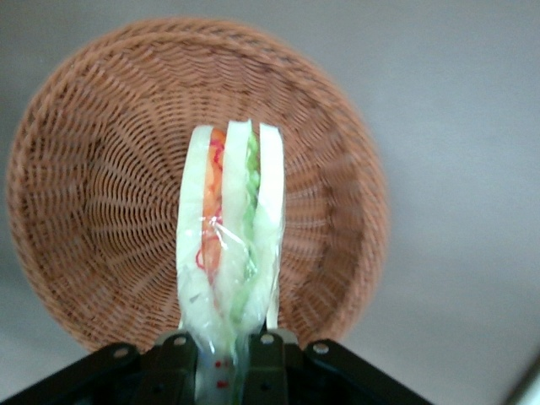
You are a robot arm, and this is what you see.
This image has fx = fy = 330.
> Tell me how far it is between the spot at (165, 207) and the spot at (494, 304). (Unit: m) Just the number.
0.315
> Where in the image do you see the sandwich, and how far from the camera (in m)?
(229, 254), 0.130 metres
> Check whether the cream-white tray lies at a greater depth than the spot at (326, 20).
Cream-white tray not found.
